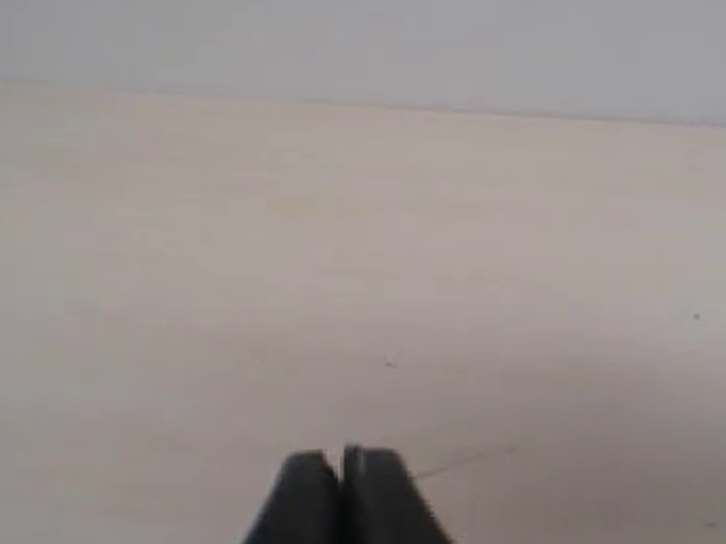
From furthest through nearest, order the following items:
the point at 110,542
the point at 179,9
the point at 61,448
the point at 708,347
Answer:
the point at 179,9
the point at 708,347
the point at 61,448
the point at 110,542

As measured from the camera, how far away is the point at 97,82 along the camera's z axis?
0.684 m

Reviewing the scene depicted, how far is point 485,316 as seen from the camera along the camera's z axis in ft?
1.588

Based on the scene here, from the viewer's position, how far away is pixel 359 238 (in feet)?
1.771

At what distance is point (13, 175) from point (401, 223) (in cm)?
22.3

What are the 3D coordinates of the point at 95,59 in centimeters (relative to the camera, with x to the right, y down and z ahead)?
(-17.6, -14.0, 67.4)

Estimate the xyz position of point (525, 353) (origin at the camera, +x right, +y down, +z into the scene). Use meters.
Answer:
(0.072, 0.036, 0.462)

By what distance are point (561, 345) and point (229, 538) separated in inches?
7.13

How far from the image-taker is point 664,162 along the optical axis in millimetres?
630

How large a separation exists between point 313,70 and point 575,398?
322mm

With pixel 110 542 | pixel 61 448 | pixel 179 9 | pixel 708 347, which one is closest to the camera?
pixel 110 542

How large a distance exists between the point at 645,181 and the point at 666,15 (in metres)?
0.113

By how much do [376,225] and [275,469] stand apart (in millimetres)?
191

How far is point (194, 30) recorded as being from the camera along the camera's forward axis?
65.9 centimetres

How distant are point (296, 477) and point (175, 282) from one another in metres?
0.399

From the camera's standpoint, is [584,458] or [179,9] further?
[179,9]

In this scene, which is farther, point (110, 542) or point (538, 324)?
point (538, 324)

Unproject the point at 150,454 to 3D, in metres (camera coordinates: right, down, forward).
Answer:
(-0.082, 0.070, 0.397)

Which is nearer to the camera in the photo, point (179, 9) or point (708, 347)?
point (708, 347)

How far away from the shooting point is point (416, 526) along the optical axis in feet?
0.319

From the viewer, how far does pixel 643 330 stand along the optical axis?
47.9 centimetres

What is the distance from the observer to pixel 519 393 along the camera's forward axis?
1.436 feet

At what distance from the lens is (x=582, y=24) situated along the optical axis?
647 mm
